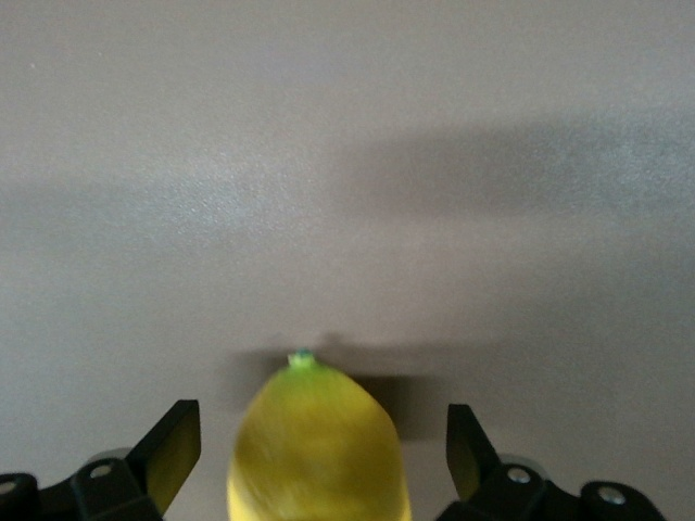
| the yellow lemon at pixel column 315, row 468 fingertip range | 0.037 m |
